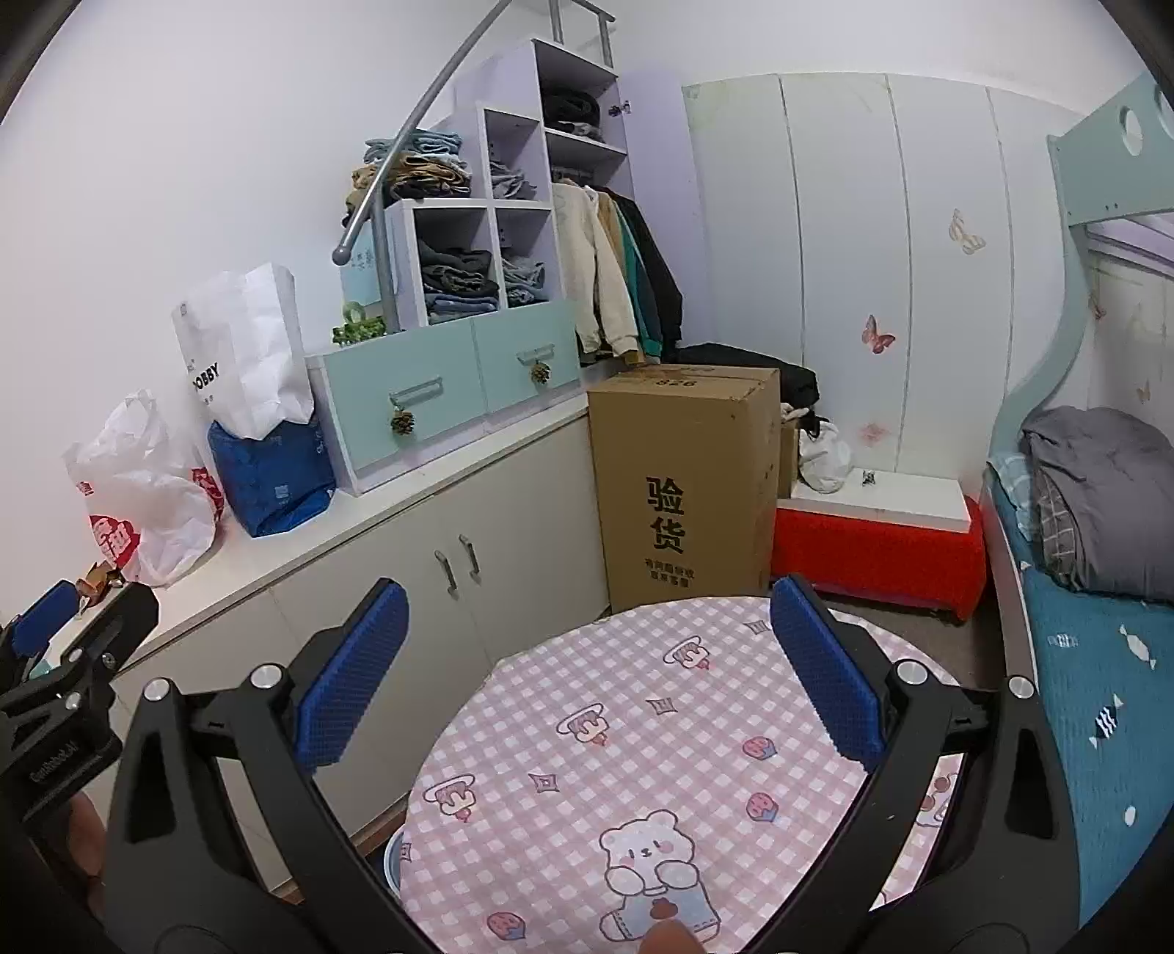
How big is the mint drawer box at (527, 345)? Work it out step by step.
Actual size ~ 23.5 cm
Endpoints: (520, 307), (536, 394)
Size in the image = sqrt((536 - 520)**2 + (394 - 307)**2) = 88 px
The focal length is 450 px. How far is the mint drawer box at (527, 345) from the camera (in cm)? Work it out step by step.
Distance from the camera = focal length * actual size / size in the image = 450 * 23.5 / 88 = 120.2 cm
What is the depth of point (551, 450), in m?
1.139
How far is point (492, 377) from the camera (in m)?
1.070
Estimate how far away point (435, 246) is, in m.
1.041
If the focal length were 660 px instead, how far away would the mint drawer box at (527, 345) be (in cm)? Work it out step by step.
Distance from the camera = focal length * actual size / size in the image = 660 * 23.5 / 88 = 176.2 cm
